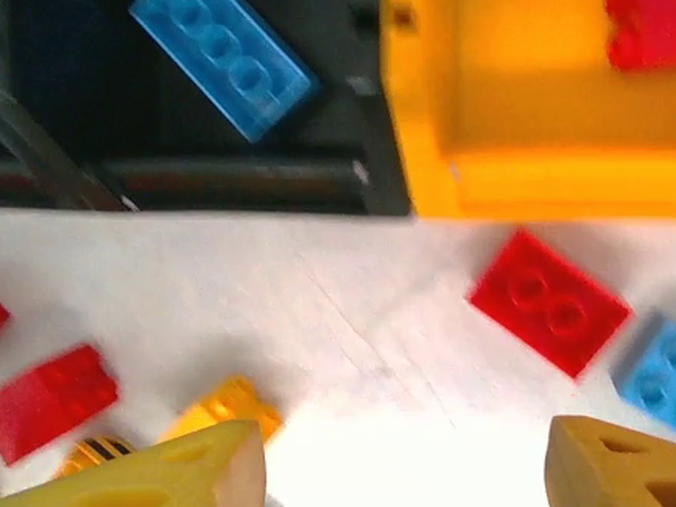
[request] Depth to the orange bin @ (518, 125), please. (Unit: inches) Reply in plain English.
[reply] The camera sees the orange bin @ (518, 125) at a depth of 8.7 inches.
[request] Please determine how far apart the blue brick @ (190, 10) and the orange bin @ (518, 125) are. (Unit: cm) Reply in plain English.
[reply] The 3D distance between the blue brick @ (190, 10) and the orange bin @ (518, 125) comes to 12.6 centimetres.
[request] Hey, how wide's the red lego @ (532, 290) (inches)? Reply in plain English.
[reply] For the red lego @ (532, 290), the width is 1.2 inches.
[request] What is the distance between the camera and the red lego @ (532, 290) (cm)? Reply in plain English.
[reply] The z-distance from the camera to the red lego @ (532, 290) is 21.0 centimetres.
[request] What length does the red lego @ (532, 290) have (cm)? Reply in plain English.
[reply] The length of the red lego @ (532, 290) is about 4.7 centimetres.
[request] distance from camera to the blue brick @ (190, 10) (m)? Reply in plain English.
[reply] In this image, the depth of the blue brick @ (190, 10) is roughly 0.217 metres.
